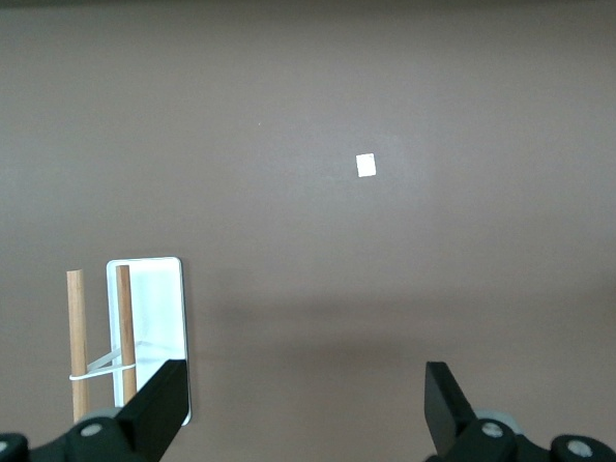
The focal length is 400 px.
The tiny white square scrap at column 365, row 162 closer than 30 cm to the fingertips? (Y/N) N
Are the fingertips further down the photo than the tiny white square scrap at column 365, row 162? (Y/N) Y
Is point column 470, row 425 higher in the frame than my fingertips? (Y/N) N
